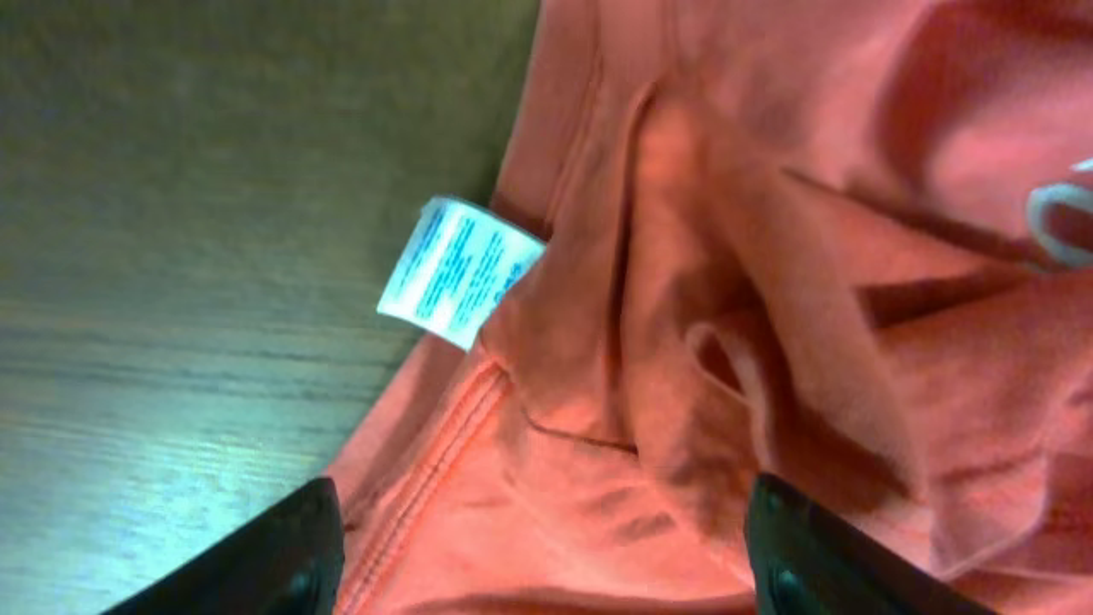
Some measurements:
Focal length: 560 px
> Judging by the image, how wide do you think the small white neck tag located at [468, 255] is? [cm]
2.6 cm
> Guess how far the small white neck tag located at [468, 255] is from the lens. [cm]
13.3 cm
